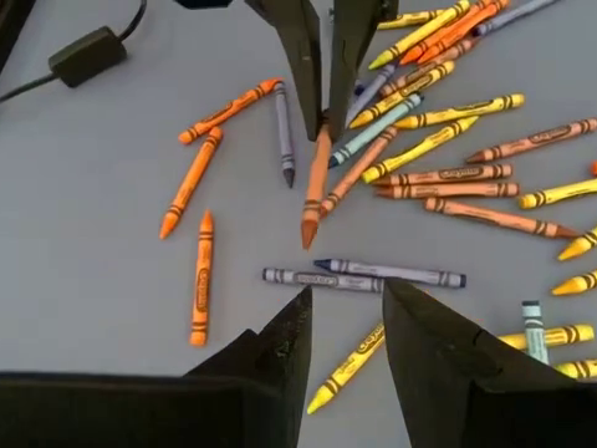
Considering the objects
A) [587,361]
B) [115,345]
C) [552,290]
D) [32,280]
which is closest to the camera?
[587,361]

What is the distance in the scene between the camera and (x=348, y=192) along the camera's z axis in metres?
0.276

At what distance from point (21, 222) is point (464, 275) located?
318mm

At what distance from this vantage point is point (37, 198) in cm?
31.1

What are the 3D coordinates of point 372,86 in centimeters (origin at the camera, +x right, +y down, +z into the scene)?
(5.5, -10.3, 30.2)

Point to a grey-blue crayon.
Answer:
(388, 271)

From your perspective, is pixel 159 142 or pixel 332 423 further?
pixel 159 142

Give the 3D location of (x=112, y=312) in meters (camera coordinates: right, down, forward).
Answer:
(-0.124, 0.059, 0.267)

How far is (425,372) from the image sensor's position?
0.076 metres

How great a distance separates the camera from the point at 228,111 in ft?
1.018

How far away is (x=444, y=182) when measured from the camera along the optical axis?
10.49 inches

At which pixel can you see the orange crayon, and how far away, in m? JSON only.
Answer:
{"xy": [315, 187], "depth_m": 0.199}

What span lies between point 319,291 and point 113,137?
0.686ft

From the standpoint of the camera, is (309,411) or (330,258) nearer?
(309,411)

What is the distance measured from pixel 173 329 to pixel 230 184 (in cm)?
10.6

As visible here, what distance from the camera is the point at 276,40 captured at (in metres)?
0.339

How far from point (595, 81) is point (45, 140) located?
424mm

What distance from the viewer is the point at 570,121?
0.895 feet

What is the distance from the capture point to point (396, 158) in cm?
27.6
